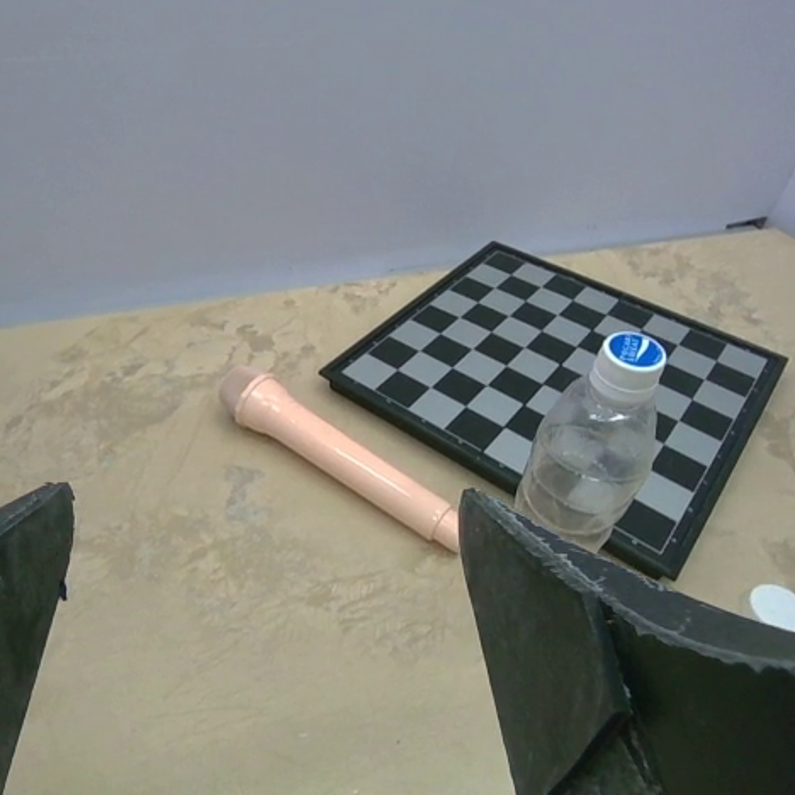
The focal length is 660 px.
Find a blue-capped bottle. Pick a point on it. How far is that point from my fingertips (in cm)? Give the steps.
Where the fingertips would meet: pixel (264, 502), depth: about 14.8 cm
Blue-capped bottle: pixel (588, 464), depth: about 34.7 cm
Forward = object depth - fingertip depth = 34.7 - 14.8 = 19.9 cm
Right of the fingertips: about 15.9 cm
Down from the fingertips: about 1.3 cm
Distance = sqrt(forward^2 + right^2 + down^2) = sqrt(19.9^2 + 15.9^2 + 1.3^2) = 25.5 cm
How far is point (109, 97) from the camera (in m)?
0.58
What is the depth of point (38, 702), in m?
0.40
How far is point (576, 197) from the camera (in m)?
0.79
